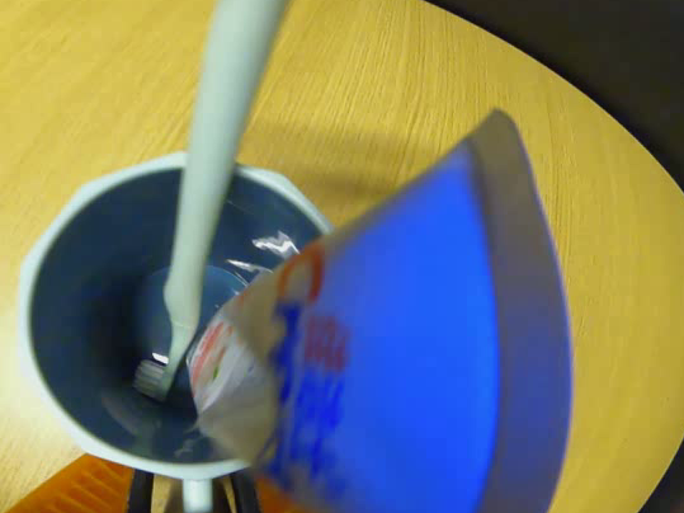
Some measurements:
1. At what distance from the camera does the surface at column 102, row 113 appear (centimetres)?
20.6
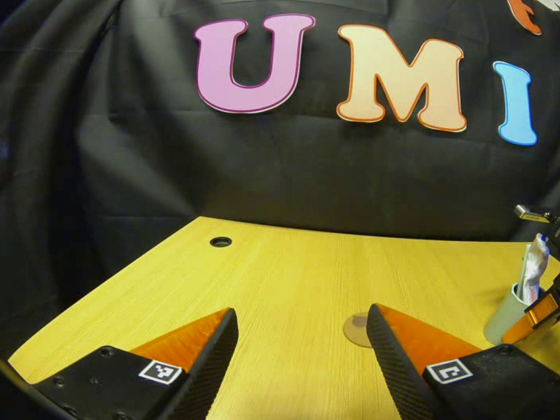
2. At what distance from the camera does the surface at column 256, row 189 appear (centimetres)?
67.5
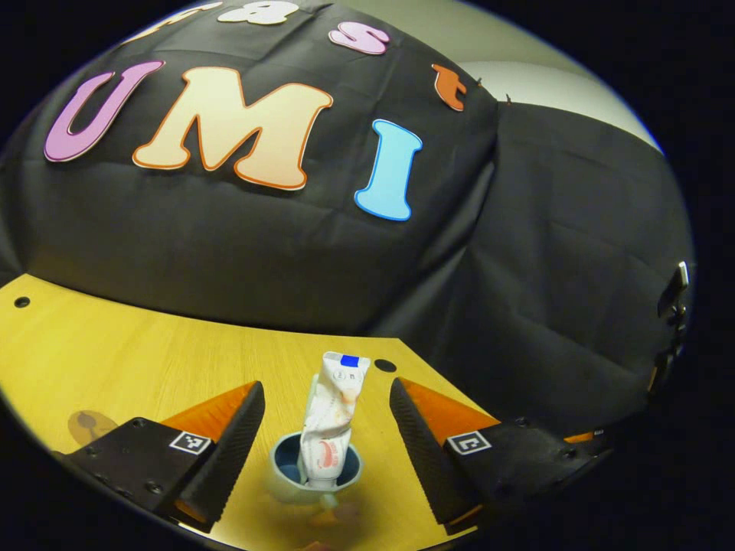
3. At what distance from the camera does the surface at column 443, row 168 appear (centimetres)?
65.0
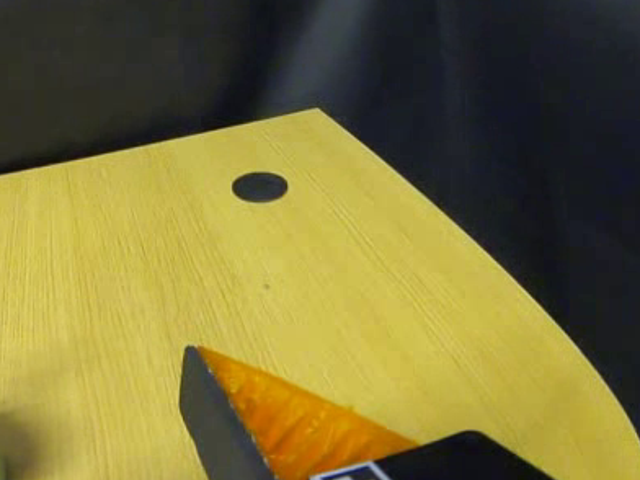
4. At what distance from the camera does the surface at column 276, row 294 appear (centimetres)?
40.4
